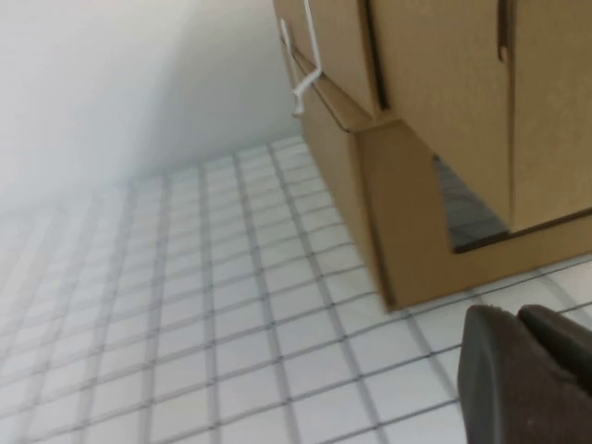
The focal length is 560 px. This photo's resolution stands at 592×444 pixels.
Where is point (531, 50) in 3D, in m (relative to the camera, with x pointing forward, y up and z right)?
(0.168, 0.053, 0.072)

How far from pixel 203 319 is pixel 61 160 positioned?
33.8 centimetres

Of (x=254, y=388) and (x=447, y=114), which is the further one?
(x=254, y=388)

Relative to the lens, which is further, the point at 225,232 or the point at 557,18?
the point at 225,232

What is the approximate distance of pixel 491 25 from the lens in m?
0.171

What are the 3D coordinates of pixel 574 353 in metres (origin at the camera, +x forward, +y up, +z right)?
(0.092, -0.020, 0.046)

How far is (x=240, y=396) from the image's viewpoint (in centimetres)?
33.3

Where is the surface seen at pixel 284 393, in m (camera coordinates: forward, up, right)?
(0.326, -0.095, -0.003)

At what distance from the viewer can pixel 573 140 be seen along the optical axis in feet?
0.608

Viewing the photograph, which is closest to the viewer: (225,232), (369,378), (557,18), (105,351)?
(557,18)

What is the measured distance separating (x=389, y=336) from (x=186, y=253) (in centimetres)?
22.1

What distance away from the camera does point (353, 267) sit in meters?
0.416

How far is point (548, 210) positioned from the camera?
198 mm

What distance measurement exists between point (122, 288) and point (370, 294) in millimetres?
216

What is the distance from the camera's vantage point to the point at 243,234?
1.650 feet

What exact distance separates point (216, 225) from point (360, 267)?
172mm

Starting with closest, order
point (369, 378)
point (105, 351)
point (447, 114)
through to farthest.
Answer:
1. point (447, 114)
2. point (369, 378)
3. point (105, 351)

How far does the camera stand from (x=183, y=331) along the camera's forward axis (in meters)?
0.401

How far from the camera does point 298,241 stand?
0.469 m

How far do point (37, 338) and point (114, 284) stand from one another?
0.073m

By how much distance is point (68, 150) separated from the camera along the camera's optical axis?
2.092ft

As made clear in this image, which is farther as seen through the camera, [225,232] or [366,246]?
[225,232]

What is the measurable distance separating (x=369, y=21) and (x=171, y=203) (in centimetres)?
36.1
